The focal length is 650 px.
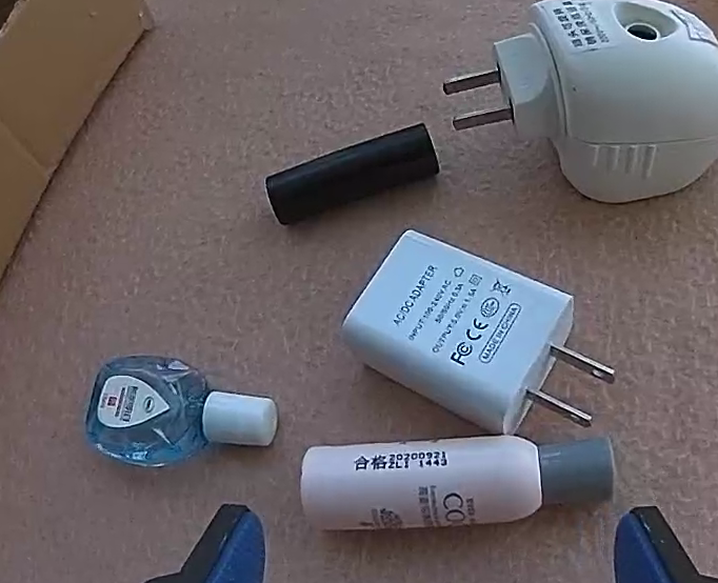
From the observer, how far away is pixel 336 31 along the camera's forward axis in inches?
9.89

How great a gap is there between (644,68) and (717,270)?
6.1 centimetres

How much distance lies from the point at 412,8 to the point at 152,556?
0.220 meters

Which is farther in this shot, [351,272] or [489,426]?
[351,272]

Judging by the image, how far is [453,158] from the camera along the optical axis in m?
0.204

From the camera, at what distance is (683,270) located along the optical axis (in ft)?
0.545

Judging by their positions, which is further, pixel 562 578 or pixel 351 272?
pixel 351 272

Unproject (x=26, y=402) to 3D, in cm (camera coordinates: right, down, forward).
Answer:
(-11.6, 3.5, 20.2)

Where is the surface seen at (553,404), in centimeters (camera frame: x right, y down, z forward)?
(4.5, 2.6, 14.5)

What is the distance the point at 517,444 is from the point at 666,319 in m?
0.059

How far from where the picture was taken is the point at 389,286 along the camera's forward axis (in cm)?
16.1

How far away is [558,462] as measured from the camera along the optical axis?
0.445ft

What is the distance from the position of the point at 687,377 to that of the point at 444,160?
10.1cm

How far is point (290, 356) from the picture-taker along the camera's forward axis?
0.184m

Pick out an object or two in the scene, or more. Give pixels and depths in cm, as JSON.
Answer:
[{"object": "box", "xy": [14, 164], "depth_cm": 22.5}, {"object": "white adapter", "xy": [456, 333], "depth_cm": 15.0}, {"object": "eye-drop bottle", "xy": [151, 422], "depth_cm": 16.7}, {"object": "white tube", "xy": [424, 485], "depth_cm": 13.8}, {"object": "black cylinder", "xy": [351, 169], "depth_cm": 19.4}]

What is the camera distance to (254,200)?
8.49 inches

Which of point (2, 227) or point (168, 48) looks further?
point (168, 48)

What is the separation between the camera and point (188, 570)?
94 millimetres
